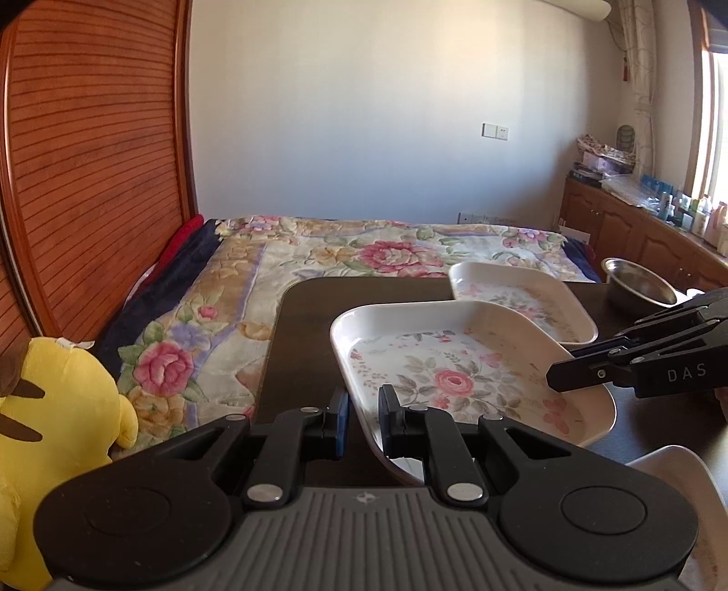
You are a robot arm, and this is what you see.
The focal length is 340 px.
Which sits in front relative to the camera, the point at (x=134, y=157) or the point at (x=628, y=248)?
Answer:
The point at (x=134, y=157)
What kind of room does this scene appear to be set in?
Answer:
It appears to be a bedroom with a bed, a wooden cabinet and a plain pale wall.
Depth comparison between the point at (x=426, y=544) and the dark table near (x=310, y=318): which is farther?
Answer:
The dark table near (x=310, y=318)
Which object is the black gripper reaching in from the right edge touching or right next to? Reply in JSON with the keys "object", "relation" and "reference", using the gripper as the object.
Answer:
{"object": "black gripper", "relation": "next to", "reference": "white floral tray"}
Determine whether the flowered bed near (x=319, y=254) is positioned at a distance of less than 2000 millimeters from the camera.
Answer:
Yes
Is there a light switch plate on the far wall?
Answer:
Yes, there is.
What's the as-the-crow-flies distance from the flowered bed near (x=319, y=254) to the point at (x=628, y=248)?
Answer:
About 1556 millimeters
